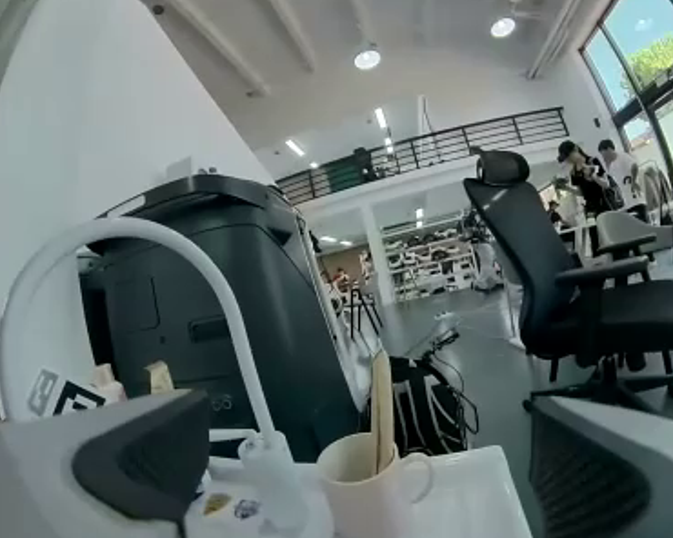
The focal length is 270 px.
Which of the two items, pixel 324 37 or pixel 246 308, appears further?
pixel 324 37

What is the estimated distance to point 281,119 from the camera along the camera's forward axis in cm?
576.8

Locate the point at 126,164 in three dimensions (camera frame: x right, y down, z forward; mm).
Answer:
(-1409, -679, 1560)

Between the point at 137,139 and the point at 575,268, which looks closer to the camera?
the point at 575,268

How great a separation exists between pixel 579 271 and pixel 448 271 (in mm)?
4612

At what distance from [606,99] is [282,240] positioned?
254.65 inches

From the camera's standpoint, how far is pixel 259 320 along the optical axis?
1.878 feet

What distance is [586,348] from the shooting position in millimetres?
542

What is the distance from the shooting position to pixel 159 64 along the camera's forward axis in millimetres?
1943

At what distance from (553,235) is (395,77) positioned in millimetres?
5615

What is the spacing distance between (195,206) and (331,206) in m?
5.399

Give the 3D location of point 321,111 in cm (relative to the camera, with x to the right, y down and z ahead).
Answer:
(-40.1, -346.4, 559.4)

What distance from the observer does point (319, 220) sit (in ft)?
19.768

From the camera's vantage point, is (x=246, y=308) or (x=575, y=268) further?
(x=575, y=268)

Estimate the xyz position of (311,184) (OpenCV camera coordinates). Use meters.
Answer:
(-0.568, -1.886, 6.009)

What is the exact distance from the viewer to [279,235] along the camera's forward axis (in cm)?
66.2

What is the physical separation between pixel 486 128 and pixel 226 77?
18.644 ft

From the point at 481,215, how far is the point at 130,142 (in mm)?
2189

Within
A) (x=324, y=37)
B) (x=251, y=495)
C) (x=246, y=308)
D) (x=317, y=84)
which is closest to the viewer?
(x=251, y=495)

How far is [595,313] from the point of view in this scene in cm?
51.5

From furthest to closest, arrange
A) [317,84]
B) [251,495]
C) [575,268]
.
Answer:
[317,84]
[575,268]
[251,495]

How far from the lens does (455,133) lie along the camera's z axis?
16.924ft

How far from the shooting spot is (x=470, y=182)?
0.850m
